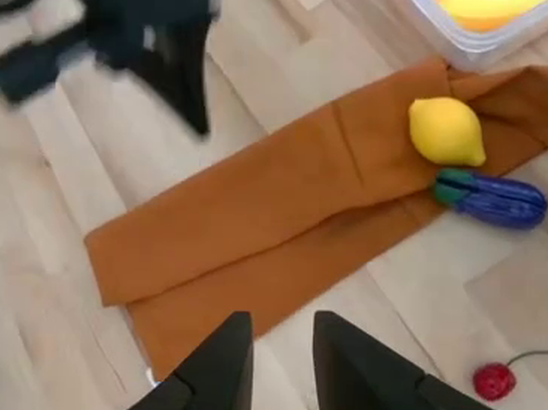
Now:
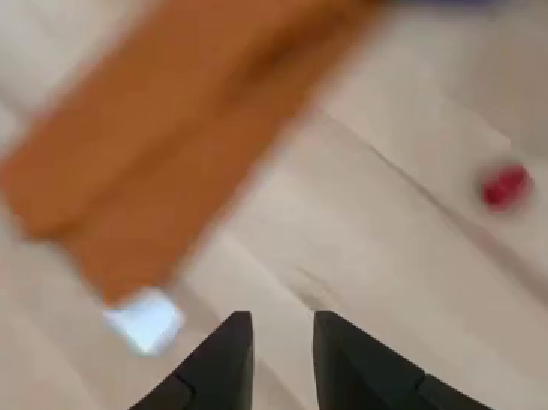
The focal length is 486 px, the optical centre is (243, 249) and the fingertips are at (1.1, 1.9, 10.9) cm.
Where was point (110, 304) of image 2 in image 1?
[156, 371]
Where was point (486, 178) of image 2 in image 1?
[481, 365]
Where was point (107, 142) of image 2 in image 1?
[190, 242]
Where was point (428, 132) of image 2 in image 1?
[445, 314]
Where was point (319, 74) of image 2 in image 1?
[374, 243]
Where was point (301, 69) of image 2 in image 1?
[361, 236]
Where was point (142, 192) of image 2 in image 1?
[208, 290]
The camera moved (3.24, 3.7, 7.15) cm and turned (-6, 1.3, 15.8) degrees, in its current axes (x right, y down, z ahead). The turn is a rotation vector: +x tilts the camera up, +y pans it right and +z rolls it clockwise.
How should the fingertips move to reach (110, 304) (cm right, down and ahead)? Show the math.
Match in image 1: (156, 371)
Lens distortion: small
With the camera's turn undone = (156, 371) rotated by (6, -1.3, -15.8) degrees = (176, 339)
Shift in x = 176 - 110 = 66 px
Pixels from centre = 176 - 243 = -67 px
Depth = (focal length * move right - pixels from centre * move ahead) / shift = (486 * 3.24 - (-67) * 7.15) / 66 = (1574.64 - (-479.05)) / 66 = 2053.69 / 66 = 31.1 cm
Right of the camera = (x - centre x) * depth / focal length = (110 - 243) * 31.1 / 486 = -8.5 cm
Down from the camera = (y - centre y) * depth / focal length = (304 - 249) * 31.1 / 486 = 3.5 cm
Offset = (right, down, depth) - fingertips = (-8.5, 3.5, 31.1) - (1.1, 1.9, 10.9) = (-9.6, 1.6, 20.2) cm
Between the fingers? no
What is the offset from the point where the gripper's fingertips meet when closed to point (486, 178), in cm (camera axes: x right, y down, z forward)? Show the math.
Match in image 1: (481, 365)
Lens distortion: small
With the camera's turn undone = (481, 365) rotated by (6, -1.3, -15.8) degrees = (480, 246)
Shift in y = 246 - 178 = 68 px
Pixels from centre = 246 - 249 = -3 px
Depth = (focal length * move down - pixels from centre * move ahead) / shift = (486 * 3.7 - (-3) * 7.15) / 68 = (1798.2 - (-21.45)) / 68 = 1819.65 / 68 = 26.8 cm
Right of the camera ≈ 13.6 cm
Down from the camera ≈ -4.0 cm
Offset = (right, down, depth) - fingertips = (13.6, -4.0, 26.8) - (1.1, 1.9, 10.9) = (12.5, -5.9, 15.9) cm
Between the fingers? no
